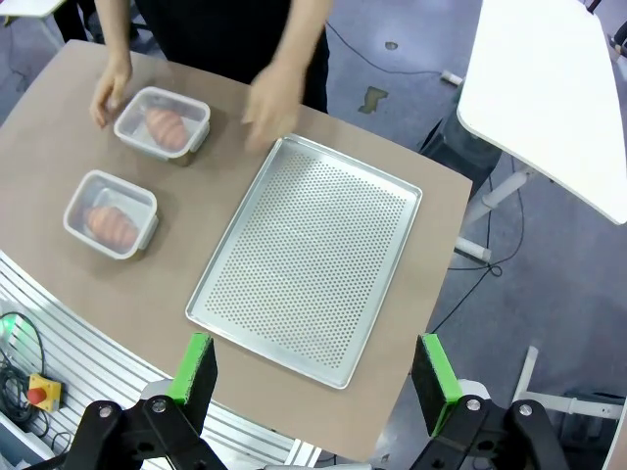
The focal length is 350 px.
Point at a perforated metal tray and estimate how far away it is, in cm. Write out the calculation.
Location: (309, 257)
Endpoints: (263, 356), (352, 158)
Size in the image = sqrt((352 - 263)^2 + (356 - 158)^2) = 217 px
Actual size: about 40.7 cm
Distance = focal length * actual size / size in the image = 350 * 40.7 / 217 = 65.6 cm
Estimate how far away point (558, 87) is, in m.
0.818
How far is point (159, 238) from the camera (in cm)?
62.7
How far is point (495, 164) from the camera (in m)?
1.252
